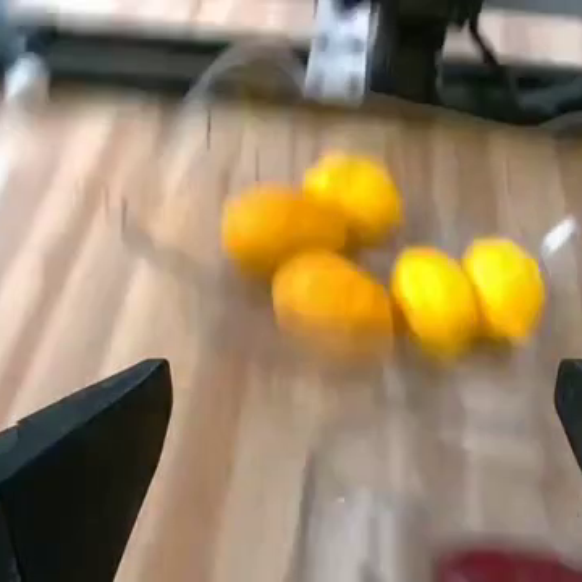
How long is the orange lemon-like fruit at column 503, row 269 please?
3 inches
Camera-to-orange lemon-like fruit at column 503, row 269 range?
12 inches
